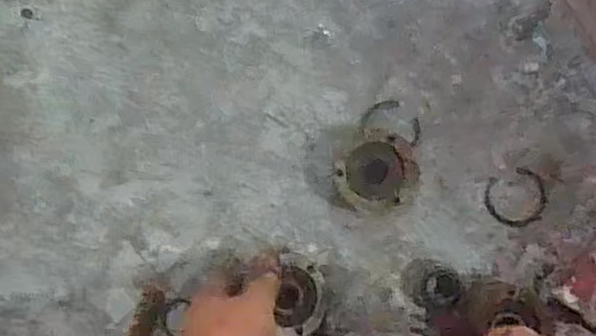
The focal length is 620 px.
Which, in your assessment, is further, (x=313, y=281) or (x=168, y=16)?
(x=168, y=16)

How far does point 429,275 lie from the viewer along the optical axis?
49.6cm

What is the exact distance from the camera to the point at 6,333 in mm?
525

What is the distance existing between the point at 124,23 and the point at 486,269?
0.378 metres

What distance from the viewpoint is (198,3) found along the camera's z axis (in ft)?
1.811

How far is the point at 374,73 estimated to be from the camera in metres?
0.528

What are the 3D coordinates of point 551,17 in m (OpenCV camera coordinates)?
(0.213, -0.127, 0.522)

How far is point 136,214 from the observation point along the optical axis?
532 mm

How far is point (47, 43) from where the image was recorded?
1.852ft

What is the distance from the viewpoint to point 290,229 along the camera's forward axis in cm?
51.9

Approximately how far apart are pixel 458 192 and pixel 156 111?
269mm

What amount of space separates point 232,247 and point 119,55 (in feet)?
0.654

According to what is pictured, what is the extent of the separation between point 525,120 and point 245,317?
0.929 ft

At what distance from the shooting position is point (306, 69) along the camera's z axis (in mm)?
536

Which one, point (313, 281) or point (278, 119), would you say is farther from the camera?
point (278, 119)

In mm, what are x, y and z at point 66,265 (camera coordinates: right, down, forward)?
(-198, 83, 529)

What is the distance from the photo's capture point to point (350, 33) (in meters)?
0.535

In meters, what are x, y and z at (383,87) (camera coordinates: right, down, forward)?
(0.072, -0.068, 0.526)

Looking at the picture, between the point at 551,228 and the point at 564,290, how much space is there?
0.187 feet

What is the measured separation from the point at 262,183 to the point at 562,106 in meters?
0.258
